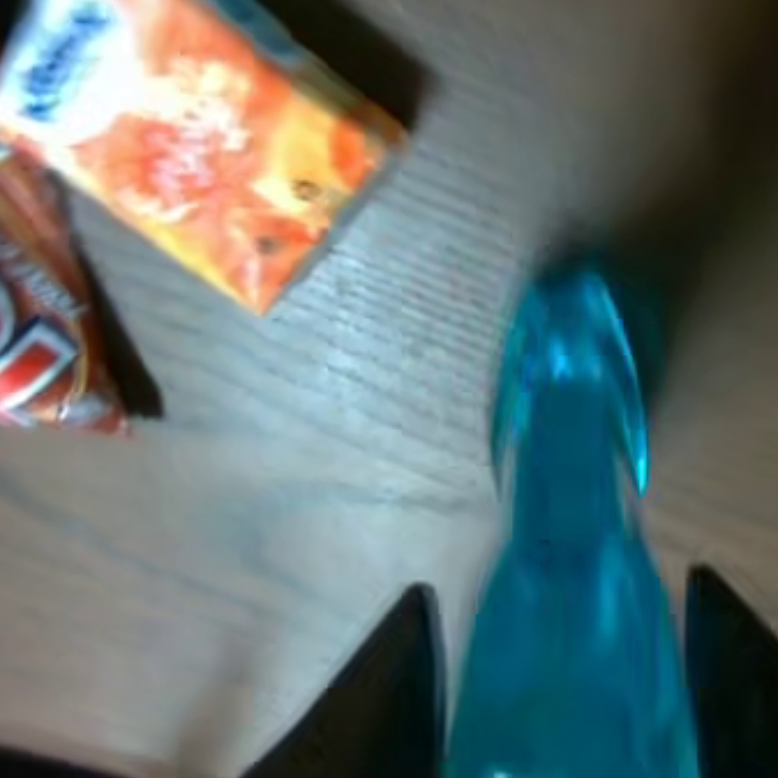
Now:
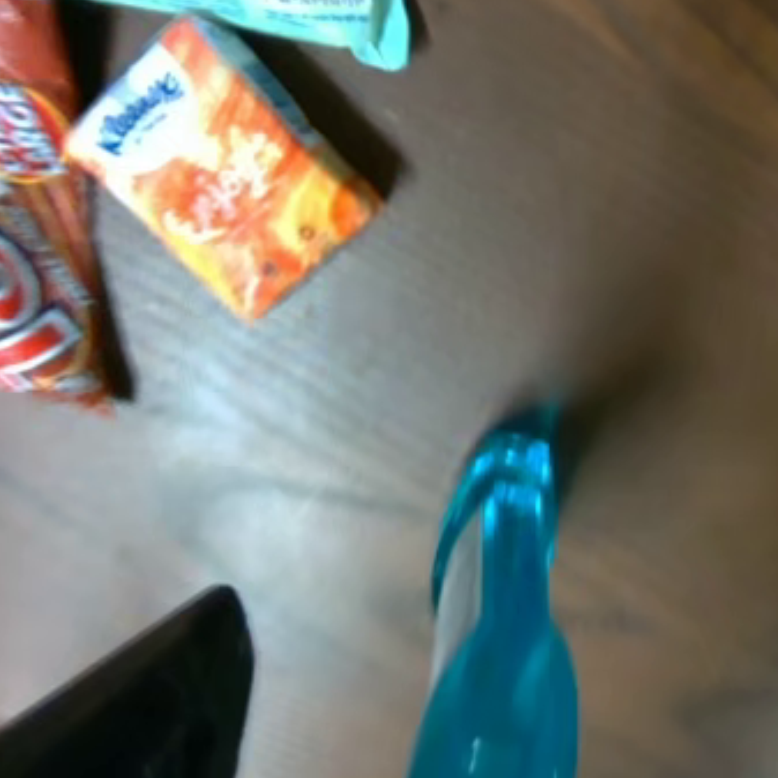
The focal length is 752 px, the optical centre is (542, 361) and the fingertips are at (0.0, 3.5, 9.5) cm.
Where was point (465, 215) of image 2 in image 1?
[516, 133]
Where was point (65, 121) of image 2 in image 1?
out of view
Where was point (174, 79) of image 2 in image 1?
[100, 4]
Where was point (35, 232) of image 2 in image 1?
out of view
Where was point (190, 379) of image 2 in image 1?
[219, 385]
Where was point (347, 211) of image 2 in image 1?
[352, 152]
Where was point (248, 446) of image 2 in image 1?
[302, 455]
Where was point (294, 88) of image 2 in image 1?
out of view
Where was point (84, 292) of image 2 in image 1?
[71, 299]
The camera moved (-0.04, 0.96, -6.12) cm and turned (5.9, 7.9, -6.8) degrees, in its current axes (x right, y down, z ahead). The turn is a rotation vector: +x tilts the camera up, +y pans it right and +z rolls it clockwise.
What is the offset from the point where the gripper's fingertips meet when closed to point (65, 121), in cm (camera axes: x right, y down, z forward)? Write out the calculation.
Match in image 1: out of view, so can't triangulate
Estimated depth ≈ 21.4 cm
Right of the camera ≈ -13.8 cm
Down from the camera ≈ -6.9 cm
From the fingertips = (right, down, depth) − fingertips = (-13.8, -6.9, 21.4) − (0.0, 3.5, 9.5) = (-13.8, -10.4, 11.9) cm
Would closing now pinch that exact spot? no
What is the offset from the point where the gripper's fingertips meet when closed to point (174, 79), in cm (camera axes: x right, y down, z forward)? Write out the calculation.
Match in image 1: (100, 4)
Lens distortion: small
With the camera's turn undone = (100, 4) rotated by (-5.9, -7.9, 6.8) degrees = (19, 10)
Shift in x = 19 − 174 = -155 px
Pixels from centre = 19 − 542 = -523 px
Depth = (focal length × move right − pixels from centre × move ahead) ÷ shift = (752 × (-0.04) − (-523) × (-6.12)) ÷ (-155) = (-30.08 − 3200.76) ÷ (-155) = -3230.84 ÷ (-155) = 20.8 cm
Right of the camera ≈ -10.3 cm
Down from the camera ≈ -7.9 cm
From the fingertips = (right, down, depth) − fingertips = (-10.3, -7.9, 20.8) − (0.0, 3.5, 9.5) = (-10.3, -11.4, 11.3) cm
Would closing now pinch that exact spot? no
